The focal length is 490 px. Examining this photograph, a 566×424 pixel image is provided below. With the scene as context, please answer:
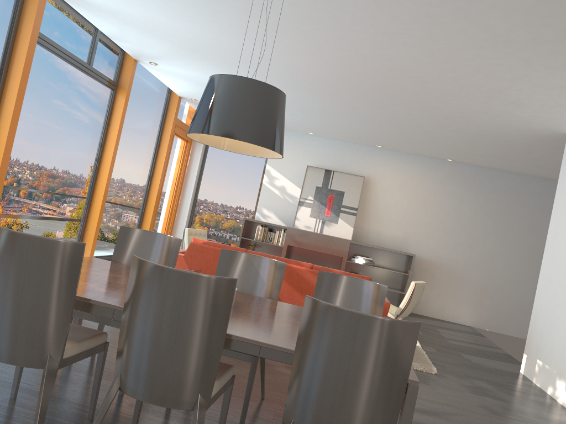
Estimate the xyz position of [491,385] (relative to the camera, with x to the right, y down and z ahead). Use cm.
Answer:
(224, 190, 525)

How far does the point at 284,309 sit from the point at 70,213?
4.85 meters

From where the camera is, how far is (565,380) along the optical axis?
5.08 metres

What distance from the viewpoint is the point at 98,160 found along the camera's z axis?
7213 mm

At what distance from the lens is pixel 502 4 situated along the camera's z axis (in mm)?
3608

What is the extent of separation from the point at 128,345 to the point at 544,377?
5226 millimetres

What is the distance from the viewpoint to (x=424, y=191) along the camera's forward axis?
9.95m

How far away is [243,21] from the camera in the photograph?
4985 millimetres

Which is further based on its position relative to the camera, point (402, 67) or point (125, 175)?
point (125, 175)

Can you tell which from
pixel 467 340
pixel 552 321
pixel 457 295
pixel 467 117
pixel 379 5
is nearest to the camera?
pixel 379 5

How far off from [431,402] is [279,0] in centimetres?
373

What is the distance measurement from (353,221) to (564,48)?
19.7 ft

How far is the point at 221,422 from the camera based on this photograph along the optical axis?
247cm

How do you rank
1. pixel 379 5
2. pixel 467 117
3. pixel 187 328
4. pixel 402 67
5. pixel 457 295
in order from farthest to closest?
1. pixel 457 295
2. pixel 467 117
3. pixel 402 67
4. pixel 379 5
5. pixel 187 328

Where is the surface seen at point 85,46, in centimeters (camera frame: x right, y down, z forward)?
(-257, -210, 636)

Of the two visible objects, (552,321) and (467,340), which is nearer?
(552,321)

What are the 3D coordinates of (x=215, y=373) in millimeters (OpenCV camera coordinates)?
(-286, 702, 2073)

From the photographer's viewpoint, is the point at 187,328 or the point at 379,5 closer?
the point at 187,328

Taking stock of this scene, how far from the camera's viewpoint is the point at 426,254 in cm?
988

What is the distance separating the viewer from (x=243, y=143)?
10.1 ft

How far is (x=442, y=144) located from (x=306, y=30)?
14.8 feet

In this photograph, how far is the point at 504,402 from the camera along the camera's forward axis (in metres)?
4.68

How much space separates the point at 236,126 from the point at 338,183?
760 cm
